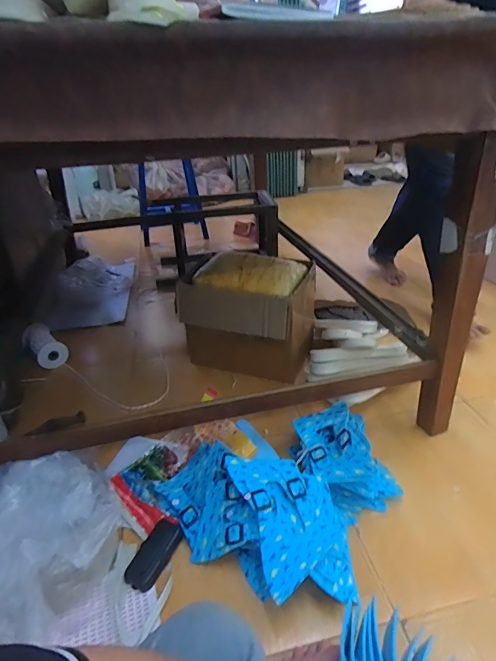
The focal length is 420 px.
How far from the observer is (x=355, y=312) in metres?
1.383

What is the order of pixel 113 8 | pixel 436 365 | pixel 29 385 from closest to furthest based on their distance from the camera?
pixel 113 8 < pixel 436 365 < pixel 29 385

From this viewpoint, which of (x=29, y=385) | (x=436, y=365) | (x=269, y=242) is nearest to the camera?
(x=436, y=365)

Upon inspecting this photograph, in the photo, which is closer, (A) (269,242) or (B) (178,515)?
(B) (178,515)

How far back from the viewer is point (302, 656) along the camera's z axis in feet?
1.844

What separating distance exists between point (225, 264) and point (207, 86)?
59.2cm

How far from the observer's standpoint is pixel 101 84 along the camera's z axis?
0.463 m

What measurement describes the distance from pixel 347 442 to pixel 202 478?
0.913 feet

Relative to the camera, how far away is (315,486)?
2.420 feet

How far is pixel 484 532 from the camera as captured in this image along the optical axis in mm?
732

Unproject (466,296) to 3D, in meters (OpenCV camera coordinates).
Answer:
(0.397, -0.064, 0.756)

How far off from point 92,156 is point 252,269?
57.6cm

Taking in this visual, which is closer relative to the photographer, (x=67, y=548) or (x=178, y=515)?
(x=67, y=548)

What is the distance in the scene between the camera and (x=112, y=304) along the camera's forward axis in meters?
1.613

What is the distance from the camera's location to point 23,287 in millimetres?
1309

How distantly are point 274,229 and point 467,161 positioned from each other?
3.211ft

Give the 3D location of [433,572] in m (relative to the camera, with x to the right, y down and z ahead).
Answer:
(0.296, 0.385, 0.678)

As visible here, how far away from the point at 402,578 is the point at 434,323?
0.457 m

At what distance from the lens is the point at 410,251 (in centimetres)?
160.4

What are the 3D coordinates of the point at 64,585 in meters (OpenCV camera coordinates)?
(-0.277, 0.383, 0.641)

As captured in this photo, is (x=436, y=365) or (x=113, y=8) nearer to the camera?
(x=113, y=8)

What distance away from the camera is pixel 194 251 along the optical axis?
2189 millimetres

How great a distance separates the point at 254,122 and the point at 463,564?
2.466ft
